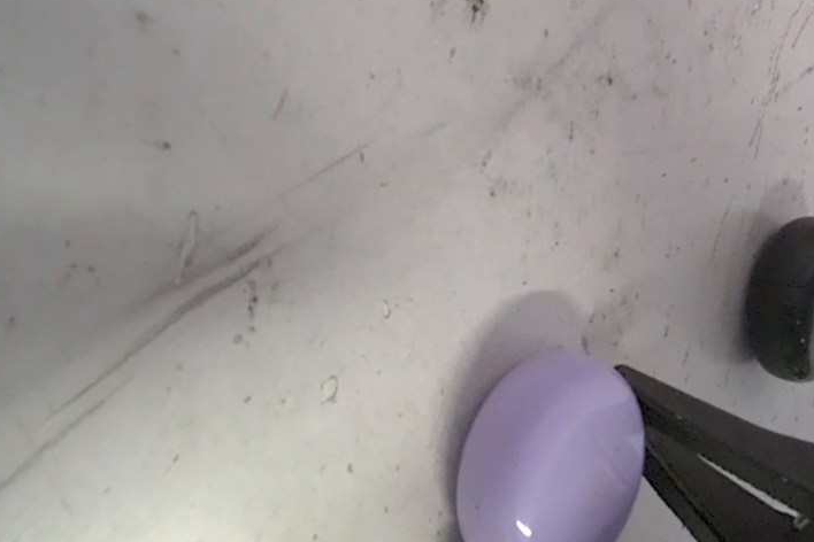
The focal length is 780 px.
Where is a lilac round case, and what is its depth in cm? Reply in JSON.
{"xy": [548, 474], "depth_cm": 15.3}
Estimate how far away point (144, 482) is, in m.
0.117
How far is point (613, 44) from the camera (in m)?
0.179
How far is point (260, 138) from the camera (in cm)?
12.1
